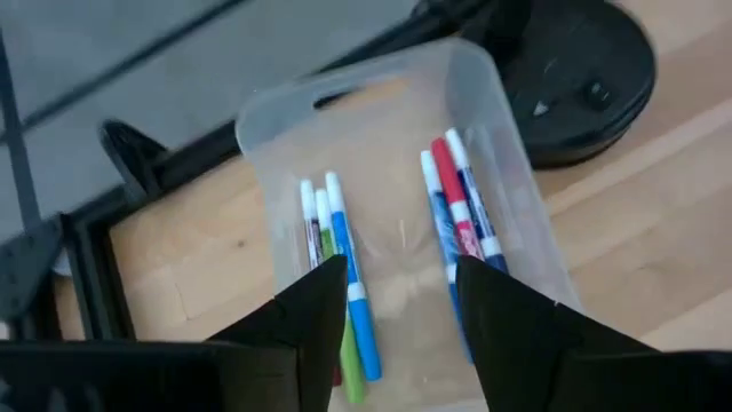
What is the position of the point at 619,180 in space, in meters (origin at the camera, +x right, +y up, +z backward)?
(0.160, 0.019, -0.235)

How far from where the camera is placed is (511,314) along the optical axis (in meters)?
0.074

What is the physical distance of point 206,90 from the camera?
1325mm

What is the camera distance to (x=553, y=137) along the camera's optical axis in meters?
0.220

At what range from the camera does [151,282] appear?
271mm

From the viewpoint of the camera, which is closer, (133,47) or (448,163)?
(448,163)

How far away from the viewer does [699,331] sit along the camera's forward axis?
8.07 inches

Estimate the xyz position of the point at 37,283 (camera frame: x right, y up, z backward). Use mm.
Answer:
(-237, -52, -262)

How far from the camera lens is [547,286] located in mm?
219

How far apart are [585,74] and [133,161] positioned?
0.316 metres

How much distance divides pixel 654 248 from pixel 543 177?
75 mm

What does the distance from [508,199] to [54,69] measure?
1.936 meters

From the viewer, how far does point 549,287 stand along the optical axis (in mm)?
218

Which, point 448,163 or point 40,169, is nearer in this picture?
point 448,163

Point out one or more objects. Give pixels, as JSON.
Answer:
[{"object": "markers", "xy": [344, 252]}, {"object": "clear bin", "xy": [389, 92]}]

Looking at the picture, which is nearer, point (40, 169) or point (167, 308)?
point (167, 308)

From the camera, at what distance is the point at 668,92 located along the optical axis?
0.803ft

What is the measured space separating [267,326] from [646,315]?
0.235 metres
